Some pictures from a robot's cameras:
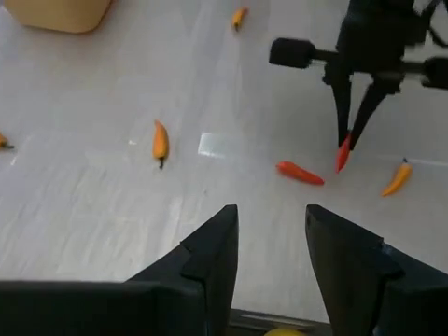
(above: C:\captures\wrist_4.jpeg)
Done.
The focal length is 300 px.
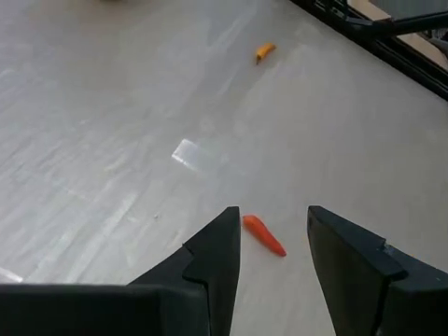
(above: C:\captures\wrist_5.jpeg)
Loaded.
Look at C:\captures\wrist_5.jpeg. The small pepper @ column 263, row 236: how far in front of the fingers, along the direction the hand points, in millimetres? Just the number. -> 170
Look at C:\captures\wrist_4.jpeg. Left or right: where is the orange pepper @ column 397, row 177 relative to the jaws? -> right
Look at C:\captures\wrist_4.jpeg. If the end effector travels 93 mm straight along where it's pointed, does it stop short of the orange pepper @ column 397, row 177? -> yes
